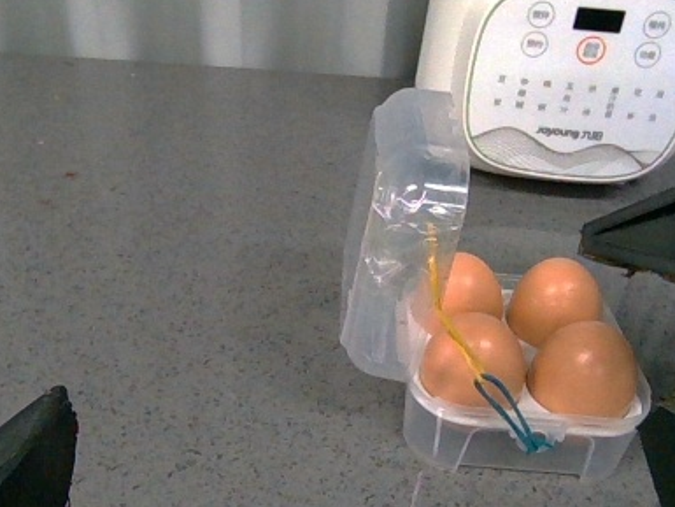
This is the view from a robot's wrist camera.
What's the lateral misalignment of the box @ <412, 186> relative to the jaws? Roughly is fine. Don't use digits.
Answer:
Right by thirty millimetres
What is the forward (approach-axis) distance from the jaw tips to the box @ <412, 186>? Roughly is fine. Don't use digits.
Answer:
One hundred forty millimetres
